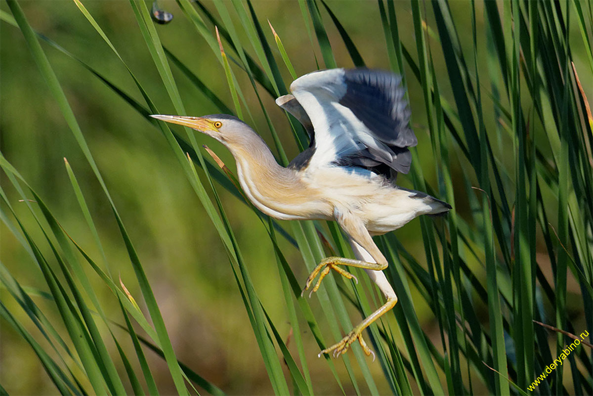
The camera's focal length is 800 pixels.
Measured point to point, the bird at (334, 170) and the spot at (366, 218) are 1.7 inches apart.
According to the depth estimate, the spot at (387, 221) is 24.5 inches from the camera.
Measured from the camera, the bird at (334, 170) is 24.2 inches away.
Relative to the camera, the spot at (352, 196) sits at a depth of 24.2 inches.
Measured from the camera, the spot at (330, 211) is 24.2 inches away.
